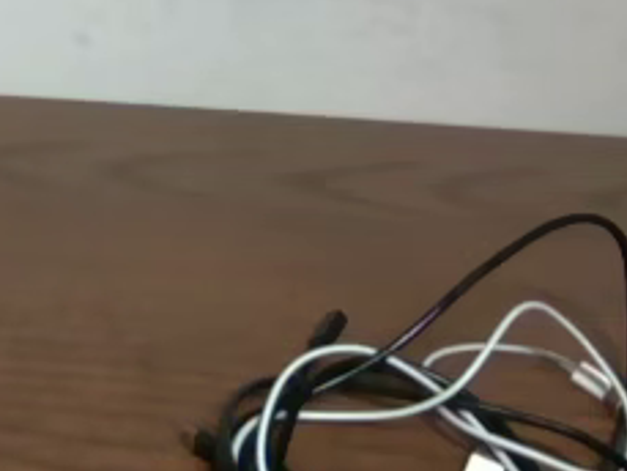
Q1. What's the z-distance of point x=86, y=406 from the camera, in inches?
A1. approximately 13.4in

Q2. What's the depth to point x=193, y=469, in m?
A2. approximately 0.327m

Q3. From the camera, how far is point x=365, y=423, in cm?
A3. approximately 37.0cm

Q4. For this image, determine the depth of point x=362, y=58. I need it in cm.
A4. approximately 61.6cm

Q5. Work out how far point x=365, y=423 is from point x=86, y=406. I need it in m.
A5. approximately 0.113m

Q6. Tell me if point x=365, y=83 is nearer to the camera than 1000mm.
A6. yes

